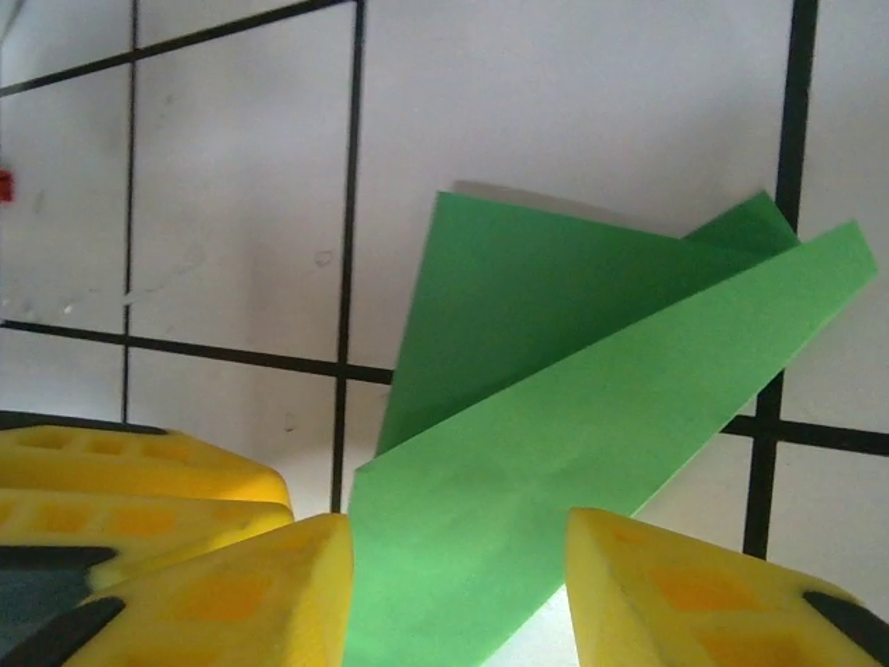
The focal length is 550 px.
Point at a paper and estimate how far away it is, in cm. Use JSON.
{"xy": [659, 330], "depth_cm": 10.0}
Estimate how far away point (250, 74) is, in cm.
16.3
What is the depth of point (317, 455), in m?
0.15
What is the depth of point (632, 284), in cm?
11.0
